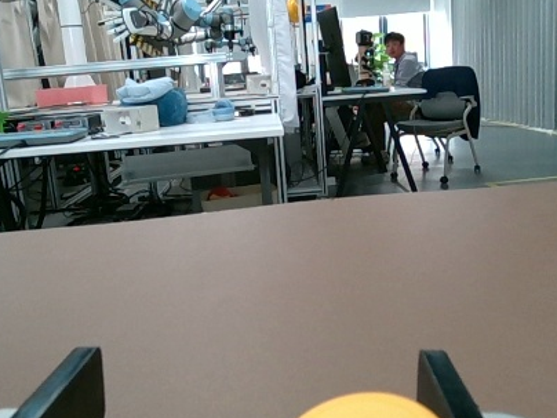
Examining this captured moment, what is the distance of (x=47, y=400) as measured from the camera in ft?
0.412

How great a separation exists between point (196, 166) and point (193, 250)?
1.805 m

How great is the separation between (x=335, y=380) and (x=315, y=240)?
0.218m

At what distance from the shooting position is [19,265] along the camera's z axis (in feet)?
1.621

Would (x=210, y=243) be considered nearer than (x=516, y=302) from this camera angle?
No

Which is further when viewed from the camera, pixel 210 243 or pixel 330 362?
pixel 210 243

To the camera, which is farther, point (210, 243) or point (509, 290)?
point (210, 243)

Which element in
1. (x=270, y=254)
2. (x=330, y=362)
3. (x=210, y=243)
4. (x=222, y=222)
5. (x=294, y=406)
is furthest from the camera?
(x=222, y=222)

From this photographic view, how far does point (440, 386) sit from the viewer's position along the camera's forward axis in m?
0.129

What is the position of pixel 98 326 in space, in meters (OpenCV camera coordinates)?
(-0.119, 0.077, 0.361)

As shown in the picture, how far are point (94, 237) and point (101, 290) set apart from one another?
14.8cm

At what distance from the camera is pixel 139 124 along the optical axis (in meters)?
1.915

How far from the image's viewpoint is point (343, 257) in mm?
444

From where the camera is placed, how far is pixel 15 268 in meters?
0.487

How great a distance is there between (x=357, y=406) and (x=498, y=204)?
0.467 m

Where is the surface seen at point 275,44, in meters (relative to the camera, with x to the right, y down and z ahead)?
(-0.015, -0.704, 2.251)

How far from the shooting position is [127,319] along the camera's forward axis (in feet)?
1.201

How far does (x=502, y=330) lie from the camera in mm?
309

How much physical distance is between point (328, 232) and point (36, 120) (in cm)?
190.5

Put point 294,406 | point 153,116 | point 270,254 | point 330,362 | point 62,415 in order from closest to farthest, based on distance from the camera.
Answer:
point 62,415 < point 294,406 < point 330,362 < point 270,254 < point 153,116

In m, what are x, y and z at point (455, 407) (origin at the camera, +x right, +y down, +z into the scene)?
(0.040, 0.044, 0.120)

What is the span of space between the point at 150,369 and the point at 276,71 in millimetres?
2082

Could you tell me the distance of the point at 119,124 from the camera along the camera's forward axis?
1.928 metres
